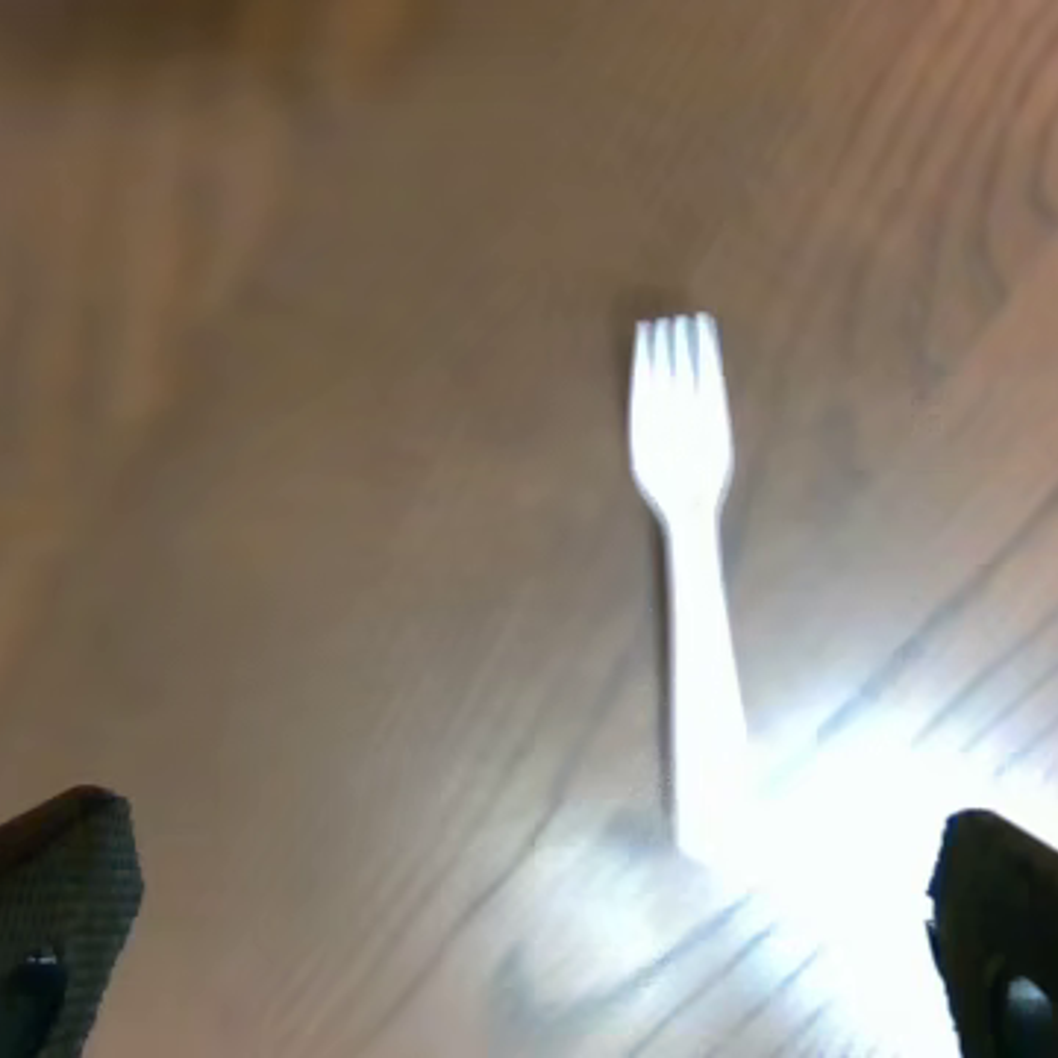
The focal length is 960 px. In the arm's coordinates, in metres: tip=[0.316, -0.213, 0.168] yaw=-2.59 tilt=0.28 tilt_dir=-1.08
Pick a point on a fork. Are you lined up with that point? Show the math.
Fork: at (683, 415)
Spot straight below the gripper: (518, 547)
Gap right in the image ~ 0.046 m
Gap up in the image ~ 0.039 m
Image right, in the arm's axes = (cos(yaw), sin(yaw)) = (cos(-2.59), sin(-2.59)) = (-0.852, -0.524)
Image up, in the arm's axes = (-sin(yaw), cos(yaw)) = (0.524, -0.852)
Move = gap right * image right + gap up * image up = 0.046 * (-0.852, -0.524) + 0.039 * (0.524, -0.852) = (-0.019, -0.057) m
New position = tip + move = (0.316, -0.213) + (-0.019, -0.057) = (0.297, -0.270) m
Length of the move = sqrt((-0.019)**2 + (-0.057)**2) = 0.060 m
Lined up (within 0.02 m)? 0.060 >= 0.02, so no
